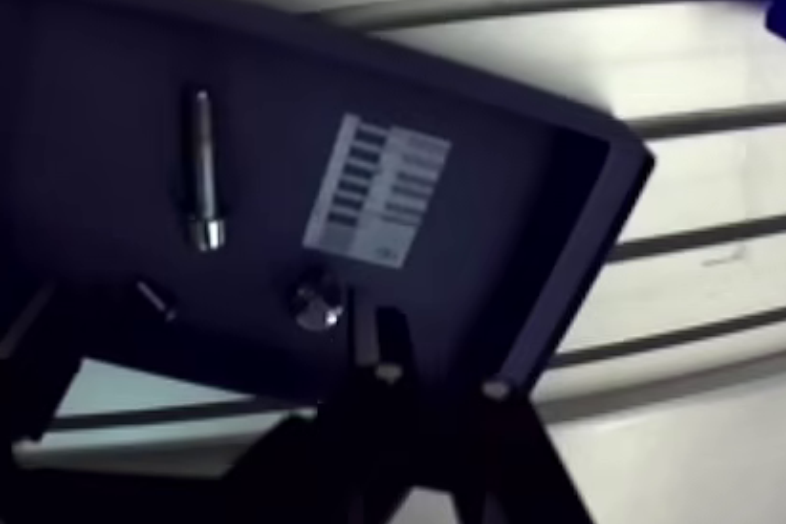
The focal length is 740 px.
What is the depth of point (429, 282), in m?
0.260
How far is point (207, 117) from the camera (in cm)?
21.6
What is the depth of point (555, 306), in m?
0.239
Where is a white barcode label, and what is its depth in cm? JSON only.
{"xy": [385, 163], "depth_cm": 23.6}
